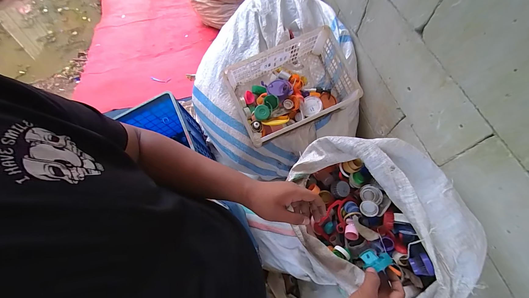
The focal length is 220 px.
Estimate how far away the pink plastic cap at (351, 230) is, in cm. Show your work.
Edges: (351, 218), (351, 240)
Actual size ≈ 5.4 cm
Size in the image = 240 − 218 = 22 px
Depth = focal length × actual size / size in the image = 220 × 5.4 / 22 = 54.0 cm
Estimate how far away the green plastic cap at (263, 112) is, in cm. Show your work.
Edges: (253, 112), (270, 112)
Actual size ≈ 6.2 cm
Size in the image = 270 − 253 = 17 px
Depth = focal length × actual size / size in the image = 220 × 6.2 / 17 = 80.2 cm
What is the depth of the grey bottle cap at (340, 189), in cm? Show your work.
Edges: (330, 189), (350, 189)
Actual size ≈ 5.3 cm
Size in the image = 350 − 330 = 20 px
Depth = focal length × actual size / size in the image = 220 × 5.3 / 20 = 58.3 cm
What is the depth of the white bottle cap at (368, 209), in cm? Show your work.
Edges: (359, 208), (379, 208)
Actual size ≈ 4.7 cm
Size in the image = 379 − 359 = 20 px
Depth = focal length × actual size / size in the image = 220 × 4.7 / 20 = 51.7 cm
